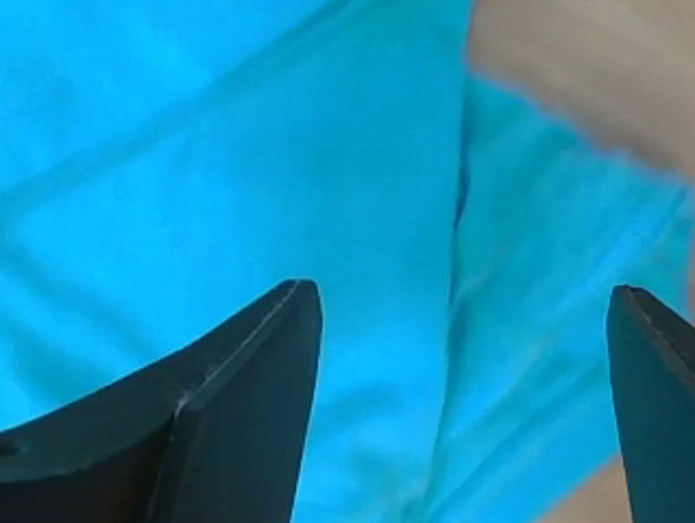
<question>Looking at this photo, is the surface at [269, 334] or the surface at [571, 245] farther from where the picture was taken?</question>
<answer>the surface at [571, 245]</answer>
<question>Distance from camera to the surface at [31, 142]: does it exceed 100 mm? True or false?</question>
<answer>true</answer>
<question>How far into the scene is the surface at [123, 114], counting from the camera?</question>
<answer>203 mm</answer>
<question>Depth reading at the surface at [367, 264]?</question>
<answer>206 mm</answer>
